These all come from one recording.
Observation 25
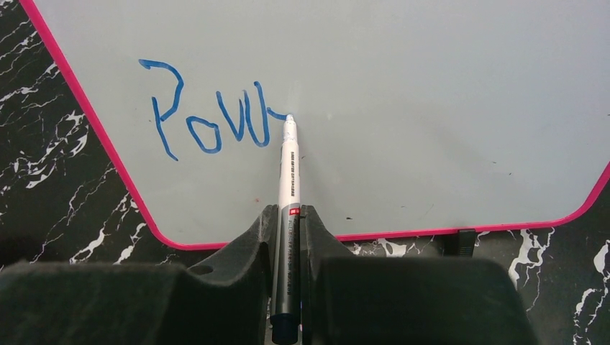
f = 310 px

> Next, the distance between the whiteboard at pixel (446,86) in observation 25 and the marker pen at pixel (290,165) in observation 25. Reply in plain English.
The estimated distance from the marker pen at pixel (290,165) in observation 25 to the whiteboard at pixel (446,86) in observation 25 is 10.5 cm.
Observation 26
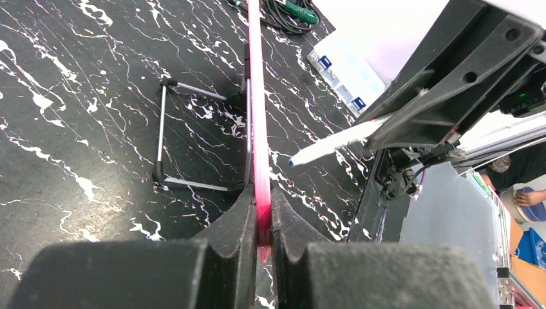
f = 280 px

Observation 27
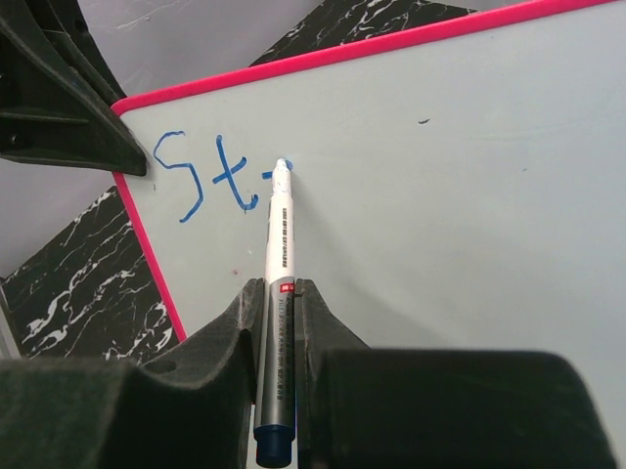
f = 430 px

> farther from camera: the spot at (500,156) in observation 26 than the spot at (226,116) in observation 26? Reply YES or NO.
YES
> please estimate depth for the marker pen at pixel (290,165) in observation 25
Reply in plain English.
The distance from the camera to the marker pen at pixel (290,165) in observation 25 is 15.6 cm.
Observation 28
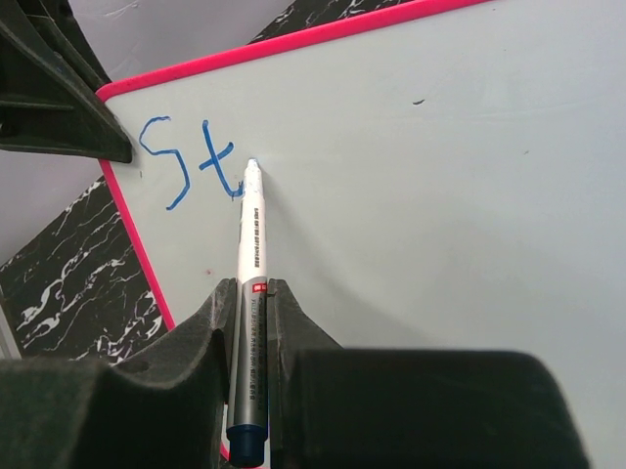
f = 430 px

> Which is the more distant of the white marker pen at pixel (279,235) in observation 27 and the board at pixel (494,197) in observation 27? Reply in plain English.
Depth comparison of the white marker pen at pixel (279,235) in observation 27 and the board at pixel (494,197) in observation 27: the farther is the board.
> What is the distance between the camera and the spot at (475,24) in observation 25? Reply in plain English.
The camera's distance to the spot at (475,24) in observation 25 comes out to 16.2 cm.
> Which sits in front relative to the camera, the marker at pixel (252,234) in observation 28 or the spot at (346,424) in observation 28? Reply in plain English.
Checking the marker at pixel (252,234) in observation 28 against the spot at (346,424) in observation 28, the one with less depth is the spot at (346,424) in observation 28.
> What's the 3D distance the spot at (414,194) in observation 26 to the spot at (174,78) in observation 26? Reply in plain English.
The distance of the spot at (414,194) in observation 26 from the spot at (174,78) in observation 26 is about 58.8 cm.
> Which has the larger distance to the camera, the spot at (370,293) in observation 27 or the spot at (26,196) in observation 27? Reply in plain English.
Between the spot at (370,293) in observation 27 and the spot at (26,196) in observation 27, the greater distance from the camera belongs to the spot at (26,196) in observation 27.
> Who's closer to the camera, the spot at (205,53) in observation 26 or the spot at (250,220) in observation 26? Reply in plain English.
From the camera's viewpoint, the closer of the spot at (205,53) in observation 26 and the spot at (250,220) in observation 26 is the spot at (250,220) in observation 26.
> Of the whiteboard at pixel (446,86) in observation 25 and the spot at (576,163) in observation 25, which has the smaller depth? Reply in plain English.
Of the whiteboard at pixel (446,86) in observation 25 and the spot at (576,163) in observation 25, the shallower in depth is the whiteboard at pixel (446,86) in observation 25.
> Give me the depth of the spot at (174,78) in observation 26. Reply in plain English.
The estimated depth of the spot at (174,78) in observation 26 from the camera is 41.5 cm.
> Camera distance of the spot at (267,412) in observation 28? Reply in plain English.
The spot at (267,412) in observation 28 lies at roughly 10.0 cm from the camera.
